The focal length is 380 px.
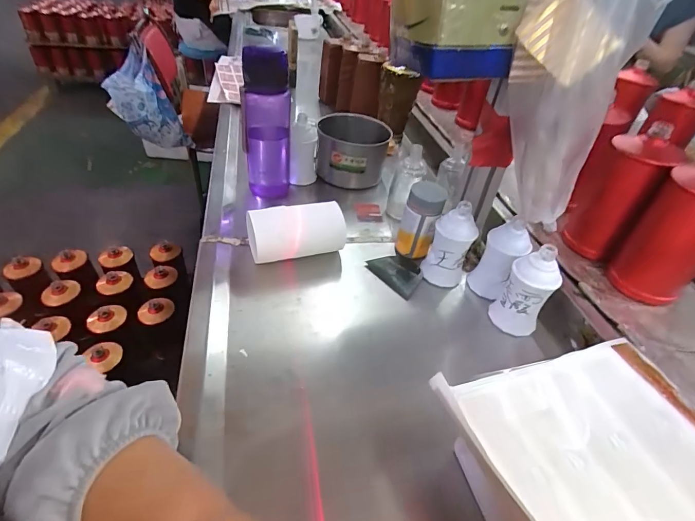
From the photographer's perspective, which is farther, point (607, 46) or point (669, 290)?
point (669, 290)

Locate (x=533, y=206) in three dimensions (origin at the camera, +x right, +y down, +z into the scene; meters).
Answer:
(0.203, -0.059, 0.419)

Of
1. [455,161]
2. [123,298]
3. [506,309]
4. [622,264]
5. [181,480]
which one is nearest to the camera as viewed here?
[181,480]

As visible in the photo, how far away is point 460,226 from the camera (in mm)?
502

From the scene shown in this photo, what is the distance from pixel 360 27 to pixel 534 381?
186.8cm

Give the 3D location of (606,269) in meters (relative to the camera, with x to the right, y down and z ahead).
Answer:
(0.374, 0.013, 0.554)

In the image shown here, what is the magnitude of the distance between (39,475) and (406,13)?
1.684ft

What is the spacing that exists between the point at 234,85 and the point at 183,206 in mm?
529

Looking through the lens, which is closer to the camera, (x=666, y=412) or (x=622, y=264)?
(x=666, y=412)

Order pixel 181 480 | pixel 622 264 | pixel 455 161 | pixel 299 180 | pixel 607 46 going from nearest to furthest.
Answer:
1. pixel 181 480
2. pixel 607 46
3. pixel 622 264
4. pixel 455 161
5. pixel 299 180

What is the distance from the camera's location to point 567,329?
0.503m

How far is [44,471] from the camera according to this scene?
0.231m

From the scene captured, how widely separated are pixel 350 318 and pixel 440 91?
78.1 cm

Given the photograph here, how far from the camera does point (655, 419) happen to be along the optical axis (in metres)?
0.350

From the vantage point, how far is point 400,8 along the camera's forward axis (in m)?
0.419

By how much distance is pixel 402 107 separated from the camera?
0.868 metres

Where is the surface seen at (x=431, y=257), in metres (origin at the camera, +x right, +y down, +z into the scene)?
(0.115, -0.005, 0.529)

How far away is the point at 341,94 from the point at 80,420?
3.174 ft

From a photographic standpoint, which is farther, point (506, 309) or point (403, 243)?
point (403, 243)

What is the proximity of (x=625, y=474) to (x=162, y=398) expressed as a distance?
1.239 ft

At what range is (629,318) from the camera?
49.2cm

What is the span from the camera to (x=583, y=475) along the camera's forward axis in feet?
1.015

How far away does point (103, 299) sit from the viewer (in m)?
1.009
